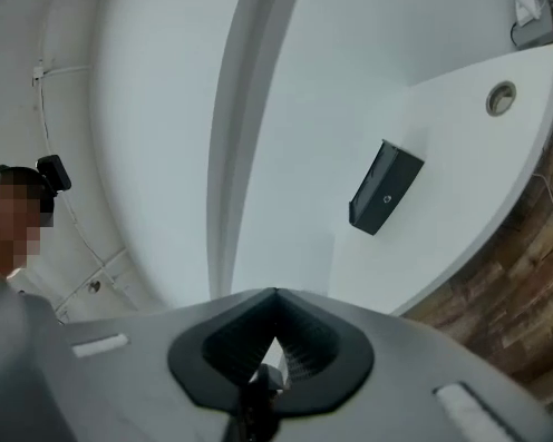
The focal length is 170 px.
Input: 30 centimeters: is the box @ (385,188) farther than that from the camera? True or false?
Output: true
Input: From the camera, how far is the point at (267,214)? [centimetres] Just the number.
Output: 94.3
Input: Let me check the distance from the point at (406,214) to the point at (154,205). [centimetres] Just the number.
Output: 141.0
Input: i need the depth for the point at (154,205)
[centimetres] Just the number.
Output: 108.0
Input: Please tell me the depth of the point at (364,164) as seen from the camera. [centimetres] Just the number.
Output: 63.8
